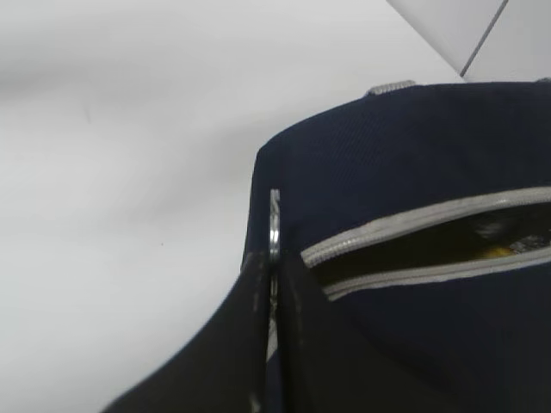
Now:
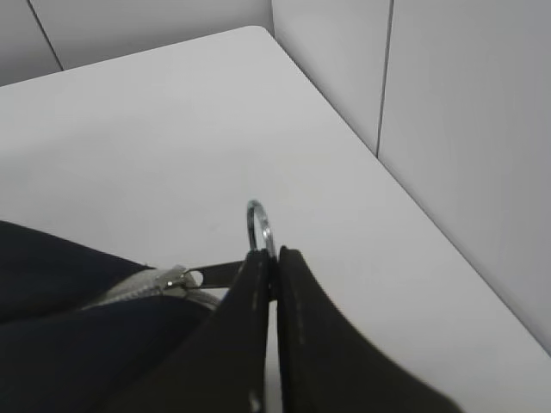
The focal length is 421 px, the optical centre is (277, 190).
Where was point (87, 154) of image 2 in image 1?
[193, 56]
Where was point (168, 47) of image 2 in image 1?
out of view
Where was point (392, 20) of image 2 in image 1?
out of view
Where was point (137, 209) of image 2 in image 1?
[270, 115]
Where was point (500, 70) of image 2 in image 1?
out of view
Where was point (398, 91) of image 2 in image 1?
[508, 30]
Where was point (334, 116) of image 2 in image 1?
[415, 42]
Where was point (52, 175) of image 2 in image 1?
[168, 74]
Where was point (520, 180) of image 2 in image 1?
out of view
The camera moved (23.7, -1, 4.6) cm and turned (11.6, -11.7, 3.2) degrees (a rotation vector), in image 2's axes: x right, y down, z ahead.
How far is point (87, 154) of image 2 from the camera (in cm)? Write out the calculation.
In image 1: (193, 56)
Lens distortion: small
Corrected for the turn = (193, 56) rotated by (-11.6, 11.7, -3.2) degrees = (277, 149)
Shift in x = 277 − 87 = 190 px
Pixels from centre = 277 − 277 = 0 px
Depth = (focal length × move right − pixels from centre × move ahead) ÷ shift = (421 × 23.7 − 0 × 4.6) ÷ 190 = (9977.7 − 0) ÷ 190 = 9977.7 ÷ 190 = 52.5 cm
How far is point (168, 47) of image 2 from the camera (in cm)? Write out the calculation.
In image 1: out of view, so can't triangulate
Depth by eye ≈ 75.3 cm
